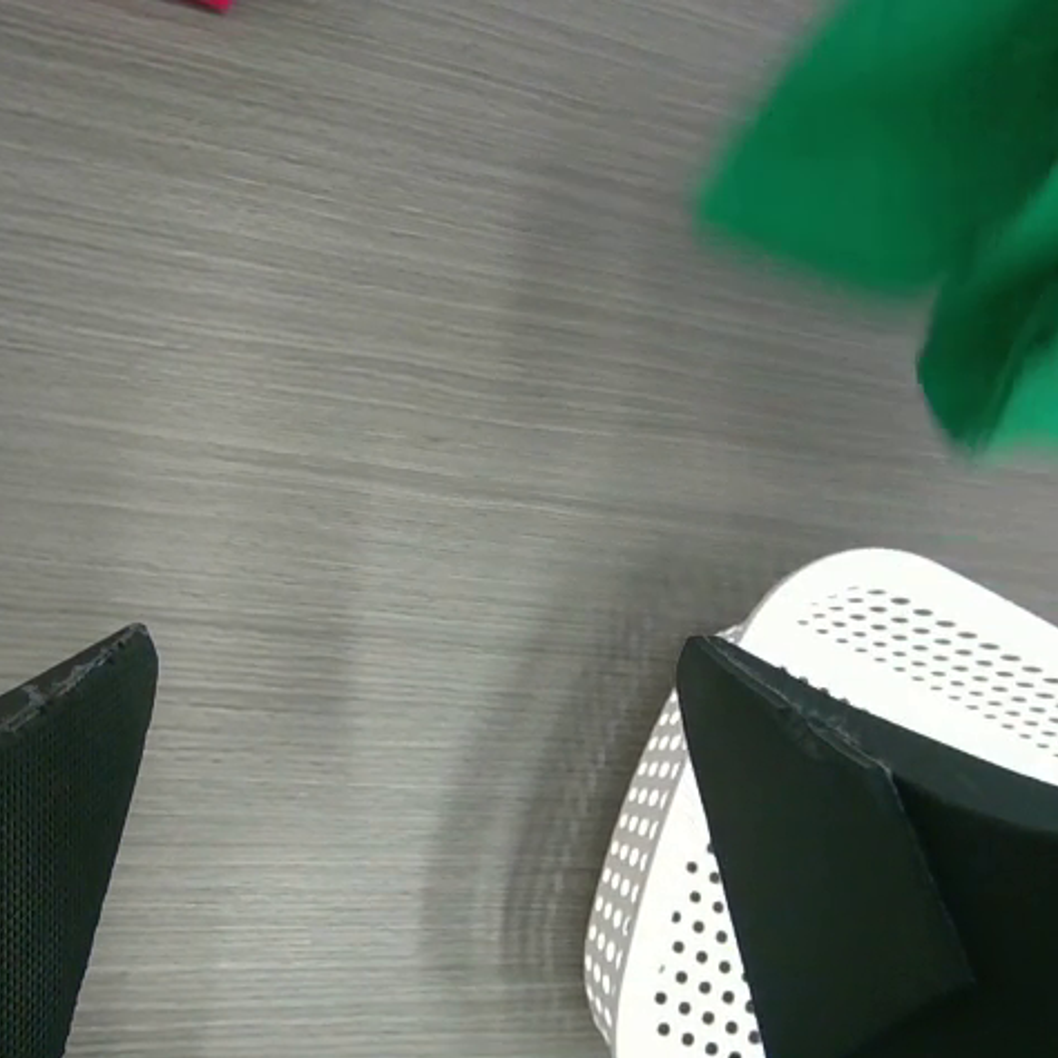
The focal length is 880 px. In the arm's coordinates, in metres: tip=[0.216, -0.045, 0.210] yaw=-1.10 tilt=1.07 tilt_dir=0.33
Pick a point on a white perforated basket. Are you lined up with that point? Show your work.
White perforated basket: at (885, 630)
Going straight down, the gripper lands at: (294, 675)
Gap right in the picture ≈ 0.239 m
Gap up in the picture ≈ 0.019 m
Picture right, in the arm's axes = (cos(yaw), sin(yaw)) = (cos(-1.10), sin(-1.10)) = (0.454, -0.891)
Picture up, in the arm's axes = (-sin(yaw), cos(yaw)) = (0.891, 0.454)
Move = gap right × picture right + gap up × picture up = 0.239 × (0.454, -0.891) + 0.019 × (0.891, 0.454) = (0.125, -0.204) m
Target = tip + move = (0.216, -0.045) + (0.125, -0.204) = (0.341, -0.249) m
Length of the move = √(0.125² + (-0.204)²) = 0.239 m
Lined up (within 0.02 m)? 0.239 ≥ 0.02, so no
